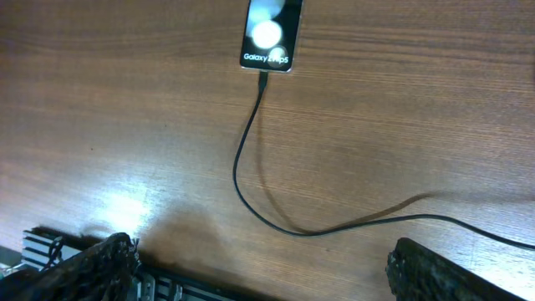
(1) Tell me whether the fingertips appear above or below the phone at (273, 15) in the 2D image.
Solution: Below
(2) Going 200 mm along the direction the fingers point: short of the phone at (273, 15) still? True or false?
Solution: True
